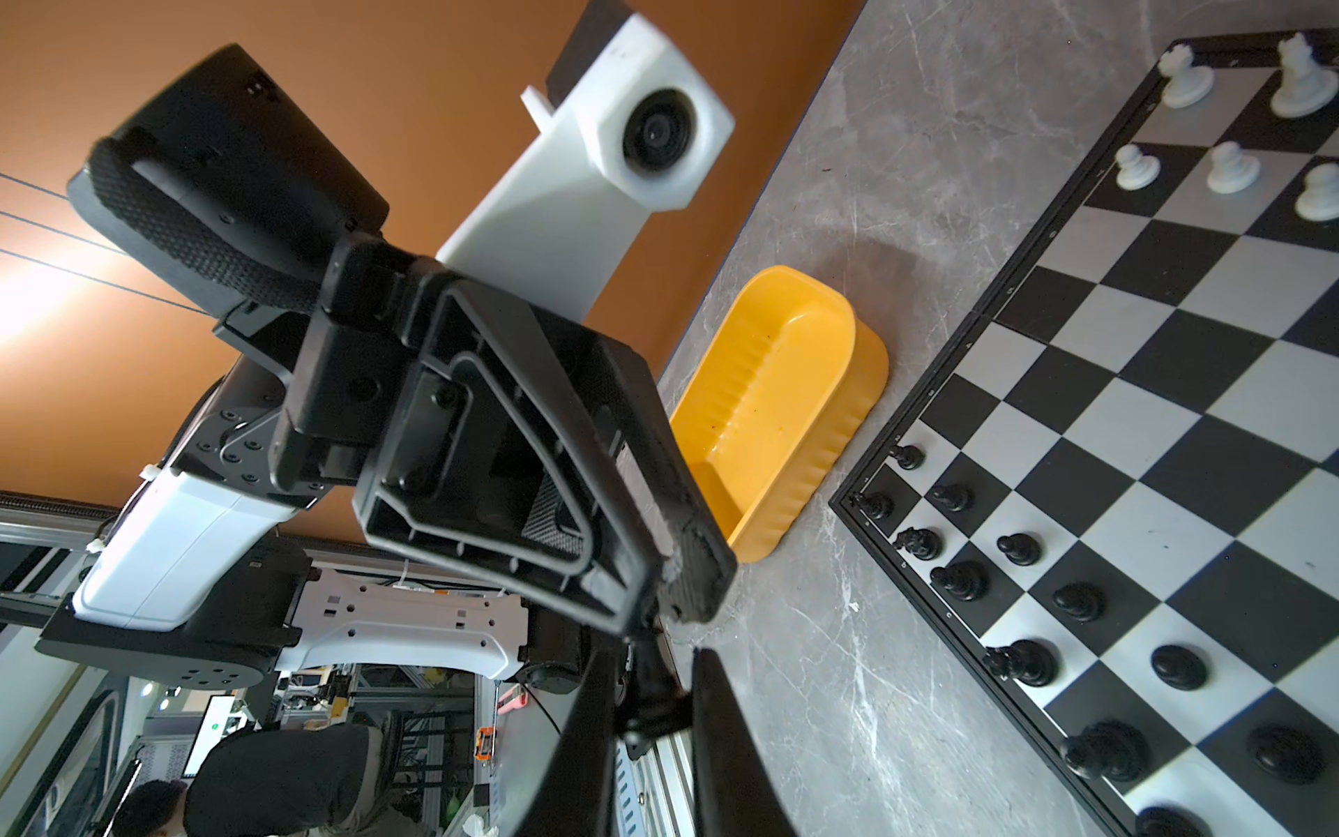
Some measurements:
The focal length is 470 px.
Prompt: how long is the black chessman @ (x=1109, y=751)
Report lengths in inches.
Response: 1.4 in

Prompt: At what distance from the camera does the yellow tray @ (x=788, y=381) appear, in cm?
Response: 46.0 cm

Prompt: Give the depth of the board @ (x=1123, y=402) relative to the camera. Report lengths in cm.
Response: 23.4 cm

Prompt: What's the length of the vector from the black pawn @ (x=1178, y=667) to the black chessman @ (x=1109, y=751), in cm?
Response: 4.3 cm

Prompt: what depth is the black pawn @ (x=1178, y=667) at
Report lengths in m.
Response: 0.192 m

